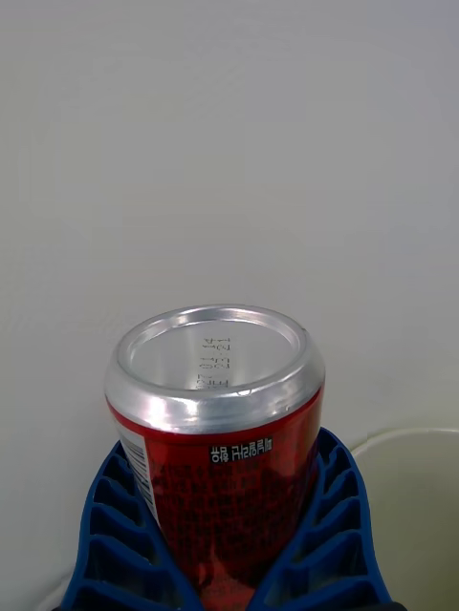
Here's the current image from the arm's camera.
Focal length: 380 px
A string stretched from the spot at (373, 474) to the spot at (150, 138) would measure 31cm.
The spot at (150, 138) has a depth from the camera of 17cm.
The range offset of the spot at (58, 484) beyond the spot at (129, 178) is 3cm.
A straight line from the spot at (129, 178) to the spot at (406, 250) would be 20cm long.
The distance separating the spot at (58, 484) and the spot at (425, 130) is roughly 31cm.
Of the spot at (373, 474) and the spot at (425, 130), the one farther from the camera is the spot at (373, 474).
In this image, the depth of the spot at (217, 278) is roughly 21cm.
